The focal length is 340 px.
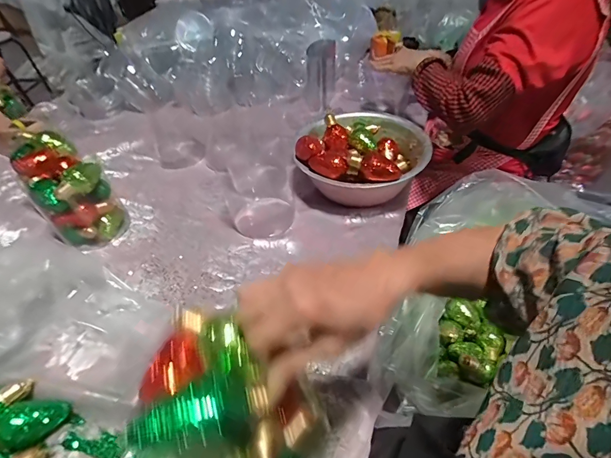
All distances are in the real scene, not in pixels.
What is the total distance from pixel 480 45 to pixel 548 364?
681 mm

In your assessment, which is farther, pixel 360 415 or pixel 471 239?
pixel 360 415

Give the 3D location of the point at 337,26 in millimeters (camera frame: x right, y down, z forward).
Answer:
(118, -735, 1238)

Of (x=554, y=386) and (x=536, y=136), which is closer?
(x=554, y=386)

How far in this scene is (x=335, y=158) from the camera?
25.14 inches

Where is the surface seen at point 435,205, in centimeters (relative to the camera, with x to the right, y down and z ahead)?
(30.0, -5.4, 77.7)

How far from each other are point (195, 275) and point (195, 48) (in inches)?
34.39

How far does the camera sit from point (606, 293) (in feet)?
0.654

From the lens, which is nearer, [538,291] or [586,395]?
[586,395]

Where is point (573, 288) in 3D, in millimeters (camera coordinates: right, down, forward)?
(173, 38, 215)

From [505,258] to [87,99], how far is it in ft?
4.263

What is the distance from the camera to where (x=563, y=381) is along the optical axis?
7.74 inches

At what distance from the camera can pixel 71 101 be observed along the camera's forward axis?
1201mm

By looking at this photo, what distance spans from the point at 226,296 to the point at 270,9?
1156mm

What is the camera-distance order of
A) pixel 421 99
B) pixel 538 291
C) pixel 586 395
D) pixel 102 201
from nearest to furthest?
pixel 586 395
pixel 538 291
pixel 102 201
pixel 421 99

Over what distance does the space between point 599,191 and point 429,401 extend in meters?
1.387

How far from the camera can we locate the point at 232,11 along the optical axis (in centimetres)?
128.5

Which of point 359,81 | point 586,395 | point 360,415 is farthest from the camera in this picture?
point 359,81

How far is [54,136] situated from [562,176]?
1.842 metres

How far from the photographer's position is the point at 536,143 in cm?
81.4

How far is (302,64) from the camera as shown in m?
1.046

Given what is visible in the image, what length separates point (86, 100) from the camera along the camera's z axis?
1148mm

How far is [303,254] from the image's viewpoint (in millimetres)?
655
